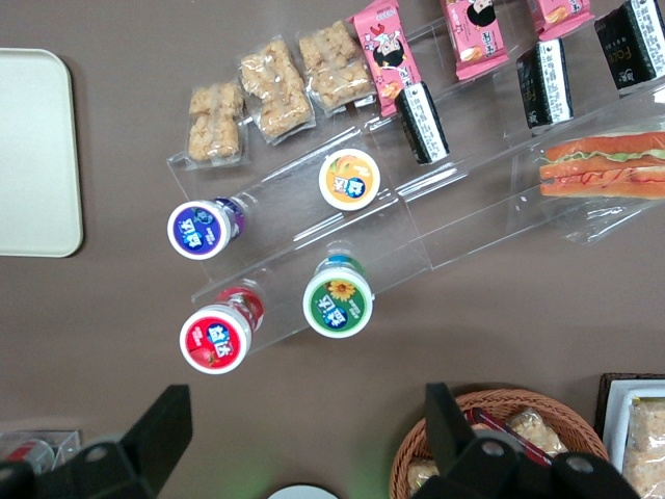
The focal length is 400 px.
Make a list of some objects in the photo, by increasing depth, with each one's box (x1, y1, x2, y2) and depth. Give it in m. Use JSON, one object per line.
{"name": "packaged sandwich", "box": [540, 131, 665, 200], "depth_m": 0.299}
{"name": "white round object", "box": [302, 266, 373, 339], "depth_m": 0.313}
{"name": "white round object", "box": [180, 305, 251, 374], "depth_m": 0.319}
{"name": "white round object", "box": [319, 149, 380, 211], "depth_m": 0.361}
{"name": "black snack packet", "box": [594, 0, 665, 90], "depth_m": 0.364}
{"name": "black snack packet", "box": [516, 38, 574, 129], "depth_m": 0.367}
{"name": "white round object", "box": [167, 201, 232, 261], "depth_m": 0.370}
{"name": "black snack packet", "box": [395, 82, 450, 164], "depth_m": 0.373}
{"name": "pink snack packet", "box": [441, 0, 509, 80], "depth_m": 0.431}
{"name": "pink snack packet", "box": [347, 0, 421, 117], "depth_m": 0.437}
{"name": "packaged sandwich", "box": [298, 21, 375, 115], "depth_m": 0.459}
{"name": "packaged sandwich", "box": [187, 81, 246, 166], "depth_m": 0.470}
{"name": "packaged sandwich", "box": [240, 37, 316, 145], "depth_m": 0.470}
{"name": "brown wicker basket", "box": [390, 389, 609, 499], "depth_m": 0.522}
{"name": "clear plastic tray", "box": [169, 0, 665, 351], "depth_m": 0.523}
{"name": "white rectangular tray", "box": [0, 49, 83, 257], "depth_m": 0.540}

